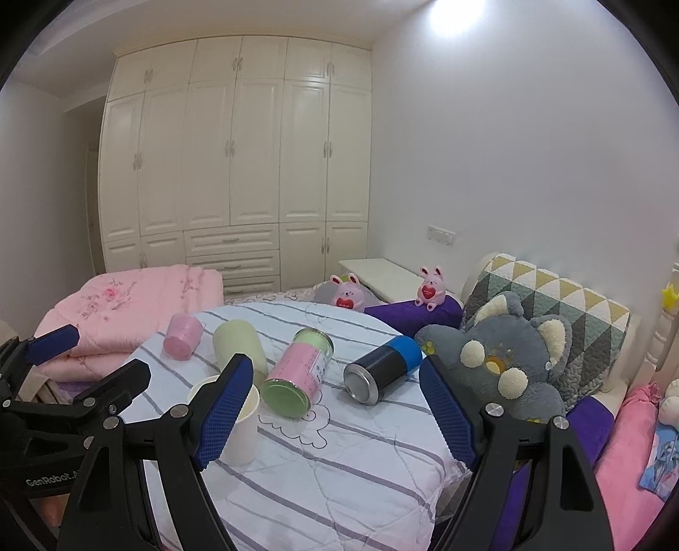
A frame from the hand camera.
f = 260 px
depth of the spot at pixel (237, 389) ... 10cm
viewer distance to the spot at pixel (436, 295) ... 96cm
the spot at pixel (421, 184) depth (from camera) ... 154cm
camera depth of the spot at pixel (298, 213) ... 208cm
